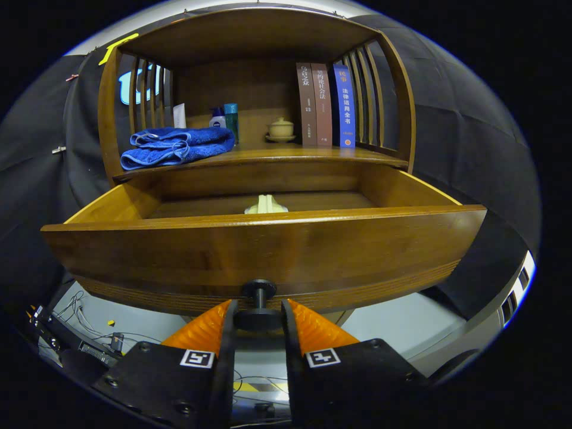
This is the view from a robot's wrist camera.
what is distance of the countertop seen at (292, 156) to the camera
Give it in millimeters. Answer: 275 millimeters.
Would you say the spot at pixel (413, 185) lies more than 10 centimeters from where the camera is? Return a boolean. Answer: True
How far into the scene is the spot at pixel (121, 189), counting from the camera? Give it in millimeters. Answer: 242 millimeters.
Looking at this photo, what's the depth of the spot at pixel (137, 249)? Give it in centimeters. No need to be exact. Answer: 11 centimeters.
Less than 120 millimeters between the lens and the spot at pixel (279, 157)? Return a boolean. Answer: False
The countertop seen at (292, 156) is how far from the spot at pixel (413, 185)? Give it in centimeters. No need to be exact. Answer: 20 centimeters.
